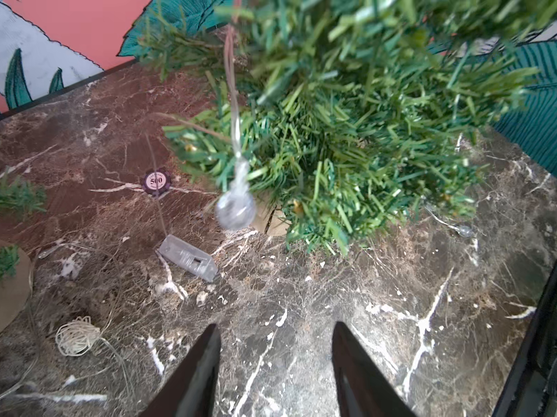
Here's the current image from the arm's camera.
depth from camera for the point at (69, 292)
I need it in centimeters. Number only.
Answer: 26.7
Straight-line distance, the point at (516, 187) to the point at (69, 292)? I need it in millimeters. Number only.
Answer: 706
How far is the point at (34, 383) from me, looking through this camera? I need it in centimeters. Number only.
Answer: 23.5
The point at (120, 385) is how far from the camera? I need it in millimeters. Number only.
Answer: 246
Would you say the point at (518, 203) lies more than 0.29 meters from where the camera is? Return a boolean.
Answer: True
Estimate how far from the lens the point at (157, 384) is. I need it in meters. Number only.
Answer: 0.251
